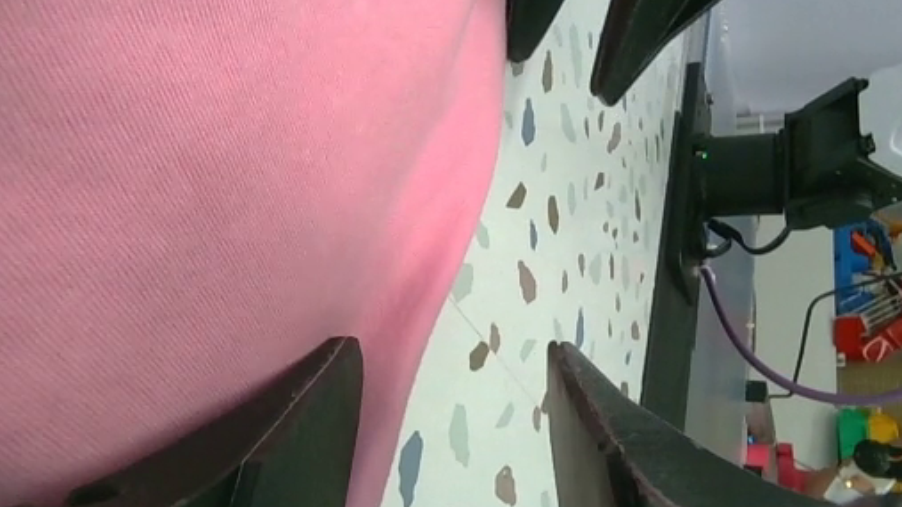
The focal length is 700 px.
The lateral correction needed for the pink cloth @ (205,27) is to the left.
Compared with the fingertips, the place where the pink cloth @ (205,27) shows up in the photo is higher.
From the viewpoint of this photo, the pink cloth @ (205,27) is 10 centimeters away.
